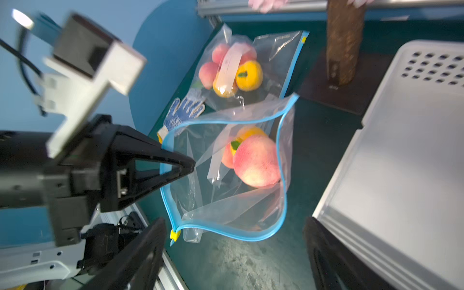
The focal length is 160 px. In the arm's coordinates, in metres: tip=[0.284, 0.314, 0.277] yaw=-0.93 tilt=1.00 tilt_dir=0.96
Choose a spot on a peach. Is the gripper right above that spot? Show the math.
Peach: at (255, 157)
Spot straight below the gripper: (294, 226)
Offset right in the picture ~ -0.027 m
Offset up in the picture ~ 0.090 m
Picture right, in the arm's axes = (cos(yaw), sin(yaw)) = (cos(-0.93), sin(-0.93)) = (0.598, -0.802)
Picture up, in the arm's axes = (-sin(yaw), cos(yaw)) = (0.802, 0.598)
Move = offset right * picture right + offset up * picture up = -0.027 * (0.598, -0.802) + 0.090 * (0.802, 0.598) = (0.056, 0.075) m
Target = tip + move = (0.284, 0.314) + (0.056, 0.075) = (0.340, 0.389) m
Length of the move = sqrt(0.056**2 + 0.075**2) = 0.094 m
Lined up (within 0.02 m)? 0.094 >= 0.02, so no
